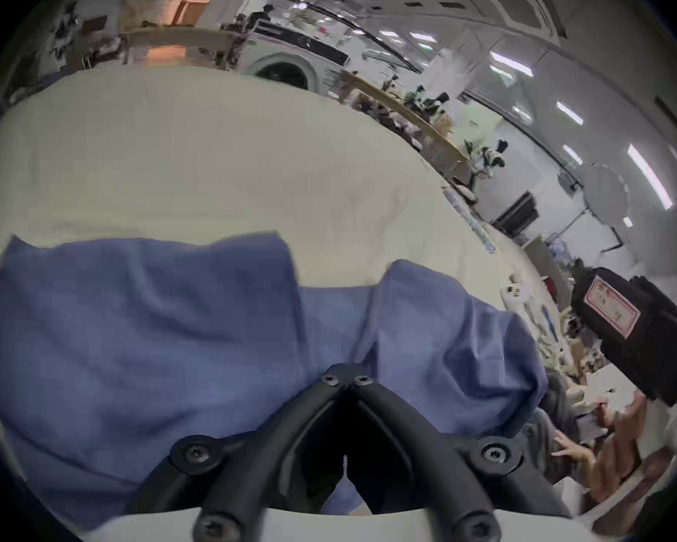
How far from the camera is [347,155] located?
1.208 ft

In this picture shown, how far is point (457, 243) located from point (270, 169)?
371mm

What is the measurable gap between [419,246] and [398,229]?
3.8 cm

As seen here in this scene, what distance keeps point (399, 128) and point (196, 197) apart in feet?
15.341

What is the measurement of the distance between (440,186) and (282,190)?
0.660 metres

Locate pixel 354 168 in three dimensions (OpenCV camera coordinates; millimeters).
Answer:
(28, -176, 344)

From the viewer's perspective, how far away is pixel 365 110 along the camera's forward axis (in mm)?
5128

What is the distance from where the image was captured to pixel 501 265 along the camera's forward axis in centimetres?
53.5

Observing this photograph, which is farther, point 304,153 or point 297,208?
point 304,153

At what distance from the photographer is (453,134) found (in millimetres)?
3870

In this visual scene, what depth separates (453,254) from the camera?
0.345 metres

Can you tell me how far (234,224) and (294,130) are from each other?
27.4 cm

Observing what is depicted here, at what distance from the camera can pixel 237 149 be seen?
8.46 inches

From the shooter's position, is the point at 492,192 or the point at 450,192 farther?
the point at 492,192

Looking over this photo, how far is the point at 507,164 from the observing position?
11.252 feet

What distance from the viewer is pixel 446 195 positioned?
632 mm

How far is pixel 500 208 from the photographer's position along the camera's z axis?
364.3cm

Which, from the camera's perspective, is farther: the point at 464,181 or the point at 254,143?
the point at 464,181

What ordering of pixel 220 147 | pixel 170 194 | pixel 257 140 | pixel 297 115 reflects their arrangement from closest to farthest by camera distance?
pixel 170 194
pixel 220 147
pixel 257 140
pixel 297 115

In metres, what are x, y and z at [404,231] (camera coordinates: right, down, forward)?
(0.093, -0.055, 0.292)

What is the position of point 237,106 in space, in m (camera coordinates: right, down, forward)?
(-0.189, -0.305, 0.296)

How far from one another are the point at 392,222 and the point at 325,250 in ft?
0.466

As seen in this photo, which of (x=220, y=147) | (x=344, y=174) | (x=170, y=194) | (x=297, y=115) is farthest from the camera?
(x=297, y=115)
